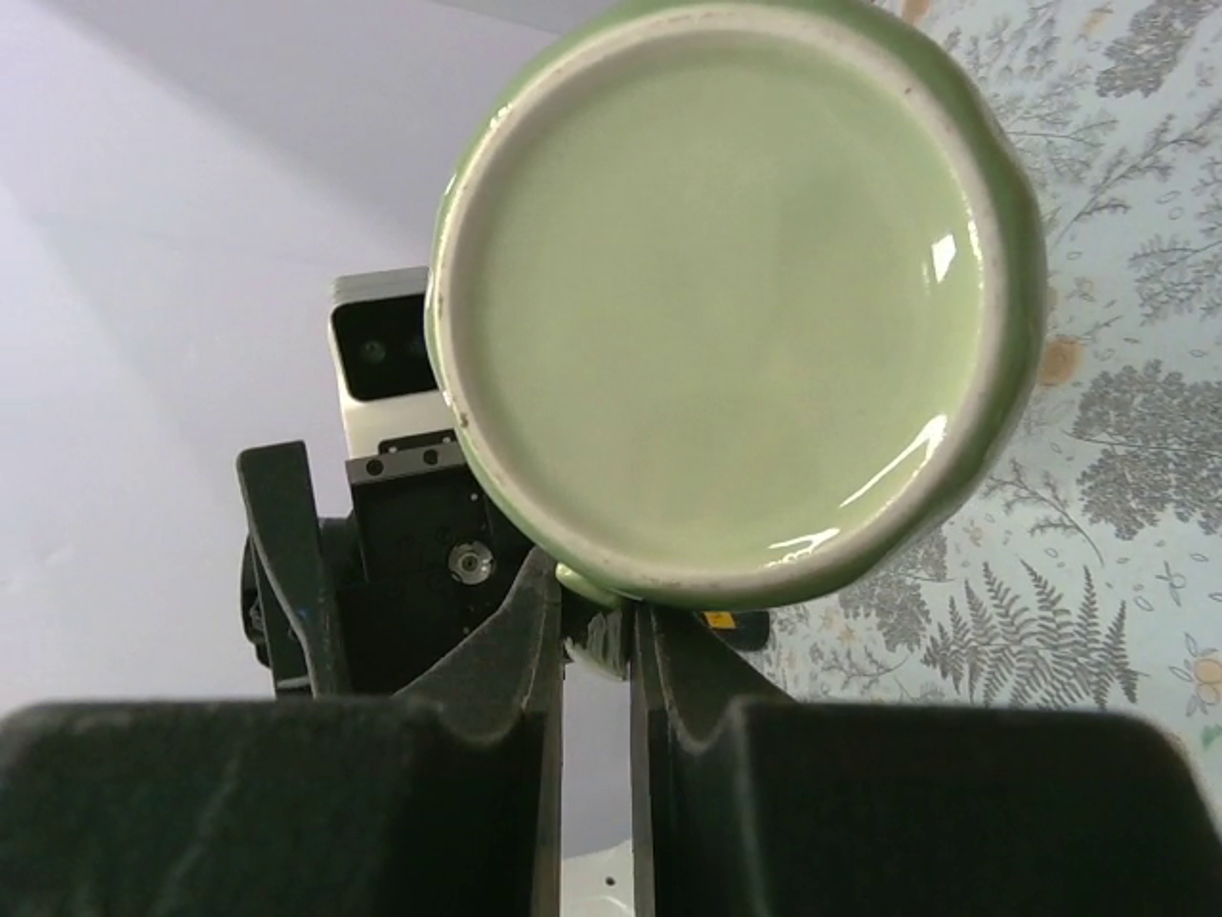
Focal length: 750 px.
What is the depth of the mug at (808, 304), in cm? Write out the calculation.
Actual size ≈ 7.3 cm
Edges: (426, 304), (1043, 304)
Size in the image = 1043 - 426 = 617 px
Distance from the camera = focal length × actual size / size in the image = 750 × 7.3 / 617 = 8.9 cm
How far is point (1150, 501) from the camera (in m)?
0.37
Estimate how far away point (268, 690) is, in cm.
75.4
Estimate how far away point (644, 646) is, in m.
0.09
